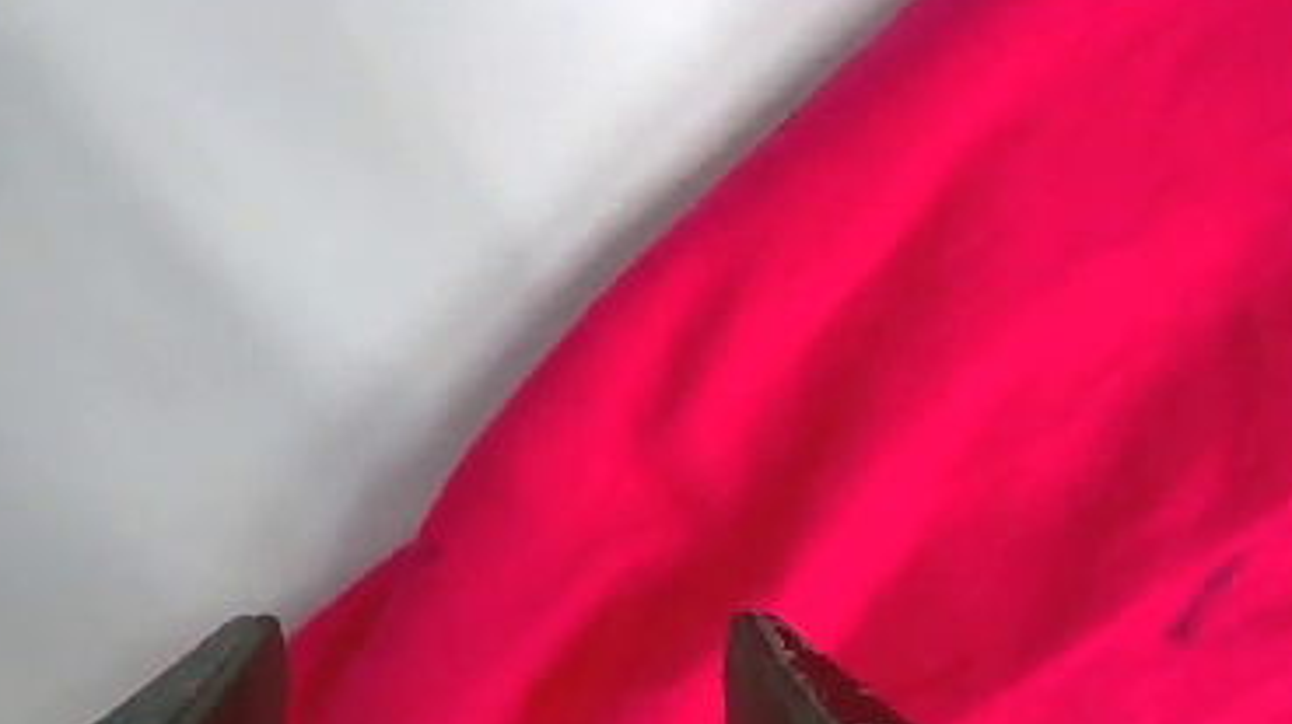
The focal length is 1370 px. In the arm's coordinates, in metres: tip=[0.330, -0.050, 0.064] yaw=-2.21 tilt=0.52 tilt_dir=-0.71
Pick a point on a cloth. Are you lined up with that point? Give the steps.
Cloth: pixel (1139, 368)
Going straight down, the gripper lands at: (490, 493)
Error right in the picture ~ 0.096 m
Error up in the picture ~ 0.014 m
Picture right, in the arm's axes = (cos(yaw), sin(yaw)) = (cos(-2.21), sin(-2.21)) = (-0.597, -0.803)
Picture up, in the arm's axes = (-sin(yaw), cos(yaw)) = (0.803, -0.597)
Move = error right * picture right + error up * picture up = 0.096 * (-0.597, -0.803) + 0.014 * (0.803, -0.597) = (-0.046, -0.085) m
Target = tip + move = (0.330, -0.050) + (-0.046, -0.085) = (0.284, -0.135) m
Length of the move = sqrt((-0.046)**2 + (-0.085)**2) = 0.097 m
Lined up (within 0.02 m)? 0.097 >= 0.02, so no
